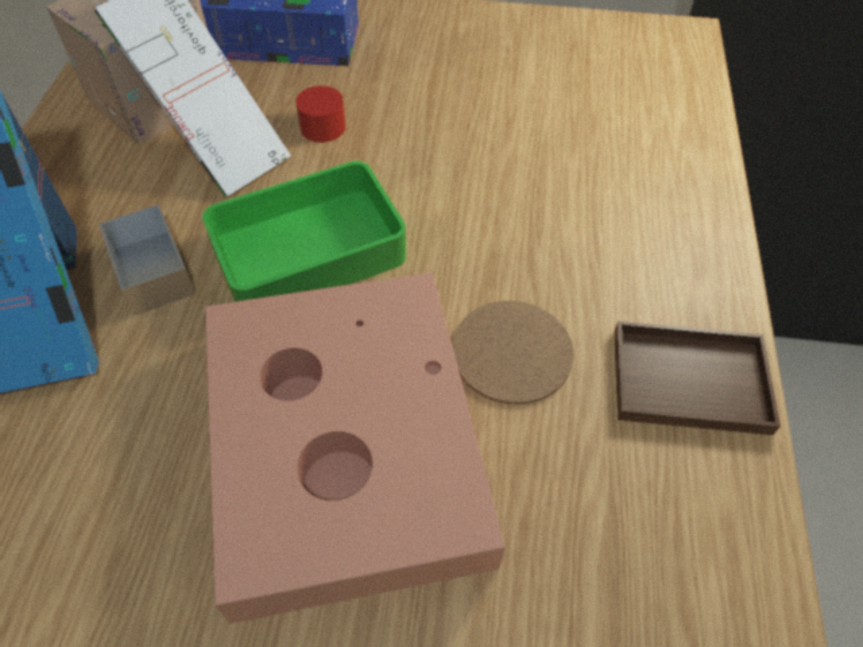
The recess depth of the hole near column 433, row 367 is 0.2 inches.
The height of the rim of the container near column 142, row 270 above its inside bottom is 1.1 inches.
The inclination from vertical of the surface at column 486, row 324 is 90 deg.
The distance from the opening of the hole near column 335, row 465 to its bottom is 1.1 inches.
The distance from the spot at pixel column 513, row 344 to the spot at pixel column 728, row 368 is 6.0 inches.
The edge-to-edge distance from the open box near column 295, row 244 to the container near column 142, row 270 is 0.9 inches.
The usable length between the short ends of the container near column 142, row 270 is 2.7 inches.
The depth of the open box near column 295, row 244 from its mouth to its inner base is 1.2 inches.
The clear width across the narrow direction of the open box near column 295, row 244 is 3.3 inches.
